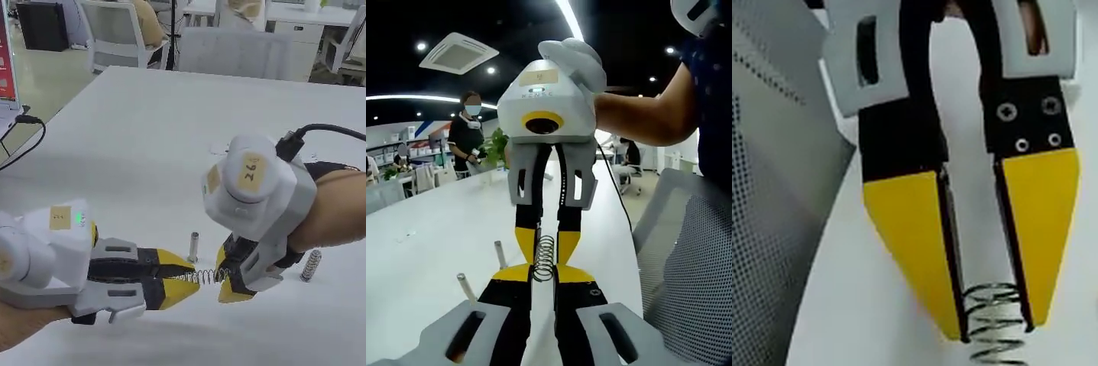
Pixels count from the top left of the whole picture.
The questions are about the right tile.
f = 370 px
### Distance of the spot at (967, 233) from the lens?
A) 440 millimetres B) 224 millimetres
B)

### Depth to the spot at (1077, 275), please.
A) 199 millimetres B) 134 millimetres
A)

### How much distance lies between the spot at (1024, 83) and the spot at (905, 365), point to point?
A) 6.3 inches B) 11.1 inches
A)

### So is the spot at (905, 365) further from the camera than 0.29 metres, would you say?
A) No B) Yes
A)

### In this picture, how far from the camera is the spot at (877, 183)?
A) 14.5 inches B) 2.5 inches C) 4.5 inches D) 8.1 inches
C)

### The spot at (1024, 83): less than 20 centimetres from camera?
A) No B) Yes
B)

